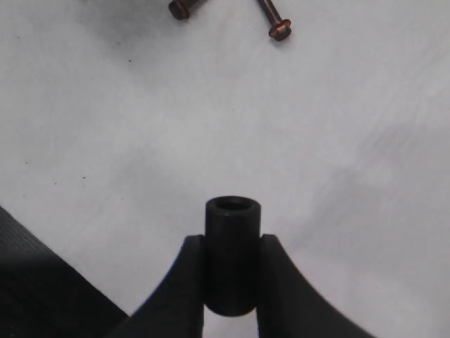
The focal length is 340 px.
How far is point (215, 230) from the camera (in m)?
0.106
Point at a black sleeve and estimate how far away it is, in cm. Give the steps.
Position in the image: (233, 246)
Edge pixels: (232, 196), (232, 316)
Apparent size = 316 - 196 = 120 px
Physical size ≈ 3.8 cm
Depth = focal length · physical size / apparent size = 340 · 3.8 / 120 = 10.8 cm
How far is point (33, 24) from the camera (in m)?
0.299
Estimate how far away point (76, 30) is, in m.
0.299
